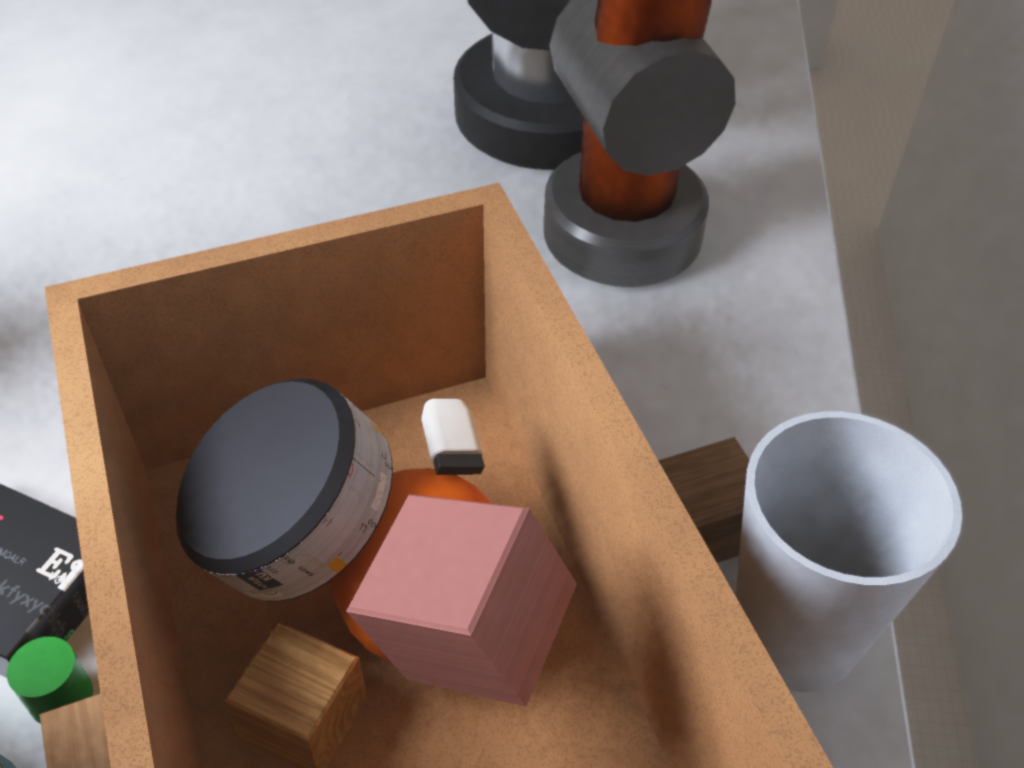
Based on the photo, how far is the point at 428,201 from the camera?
49.8 centimetres

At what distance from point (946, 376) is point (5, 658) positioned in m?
1.086

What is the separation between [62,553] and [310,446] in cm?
14.4

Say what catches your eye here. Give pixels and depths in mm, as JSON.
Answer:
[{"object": "plug", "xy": [452, 437], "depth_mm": 457}, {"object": "can", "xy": [284, 490], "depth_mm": 414}]

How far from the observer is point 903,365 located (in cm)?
143.9

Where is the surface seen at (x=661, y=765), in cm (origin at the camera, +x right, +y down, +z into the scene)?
(6.0, 15.4, 44.9)

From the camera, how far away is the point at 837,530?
475 millimetres

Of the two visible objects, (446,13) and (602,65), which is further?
(446,13)

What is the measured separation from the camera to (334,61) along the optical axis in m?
0.782

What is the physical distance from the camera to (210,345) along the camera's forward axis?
500mm

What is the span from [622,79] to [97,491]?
30.6 cm

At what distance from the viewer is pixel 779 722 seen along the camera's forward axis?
1.111 ft

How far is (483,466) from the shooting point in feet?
1.494

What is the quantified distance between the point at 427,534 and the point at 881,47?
1.807 metres

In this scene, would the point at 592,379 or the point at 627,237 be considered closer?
the point at 592,379

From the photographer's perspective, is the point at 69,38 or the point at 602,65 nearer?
the point at 602,65

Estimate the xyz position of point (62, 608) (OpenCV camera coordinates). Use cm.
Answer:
(-19.2, 9.6, 47.5)

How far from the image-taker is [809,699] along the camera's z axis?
0.472 metres
